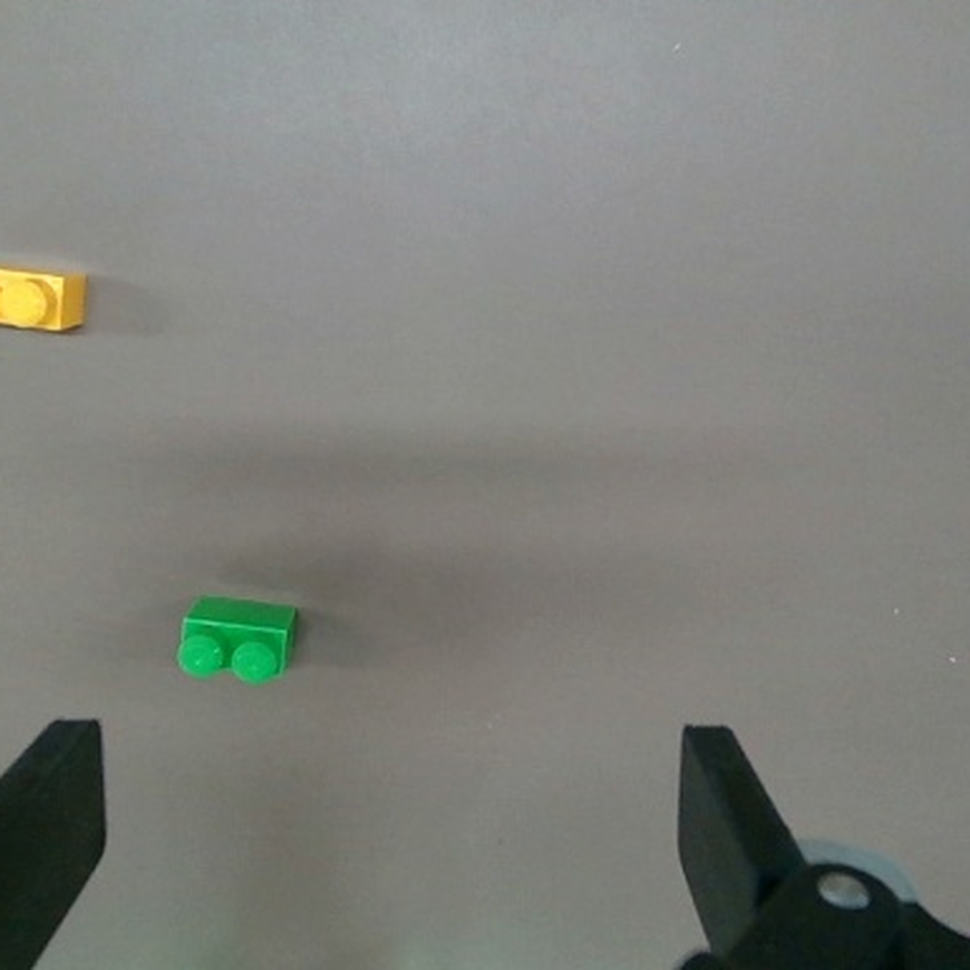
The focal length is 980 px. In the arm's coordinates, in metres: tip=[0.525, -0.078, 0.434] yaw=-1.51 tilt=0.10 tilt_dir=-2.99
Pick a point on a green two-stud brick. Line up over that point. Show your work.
Green two-stud brick: at (245, 636)
Spot straight below the gripper: (435, 342)
Offset right in the image ≈ -0.118 m
Offset up in the image ≈ -0.170 m
Image right, in the arm's axes = (cos(yaw), sin(yaw)) = (cos(-1.51), sin(-1.51)) = (0.061, -0.998)
Image up, in the arm's axes = (-sin(yaw), cos(yaw)) = (0.998, 0.061)
Move = offset right × image right + offset up × image up = -0.118 × (0.061, -0.998) + (-0.170) × (0.998, 0.061) = (-0.177, 0.107) m
Target = tip + move = (0.525, -0.078) + (-0.177, 0.107) = (0.348, 0.029) m
Length of the move = √((-0.177)² + 0.107²) = 0.207 m
Lined up already (within 0.02 m)? 0.207 ≥ 0.02, so no
